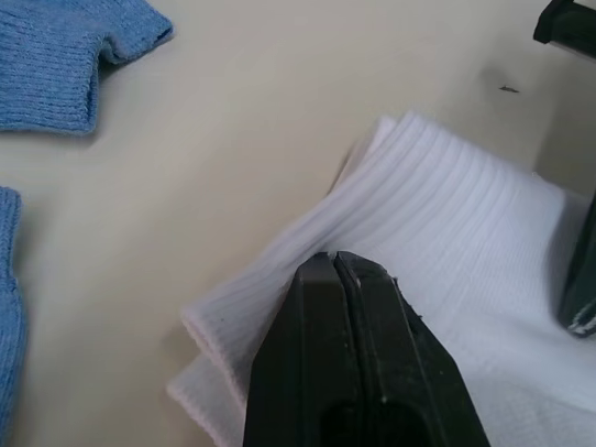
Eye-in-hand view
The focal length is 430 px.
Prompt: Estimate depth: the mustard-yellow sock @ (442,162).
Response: I'd need a view that shows the mustard-yellow sock, and this one doesn't.

Prompt: Tell which is farther away: the ribbed cuff @ (427,213) or point (235,427).
Response: The ribbed cuff @ (427,213).

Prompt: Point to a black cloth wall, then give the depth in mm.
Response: I'd need a view that shows the black cloth wall, and this one doesn't.

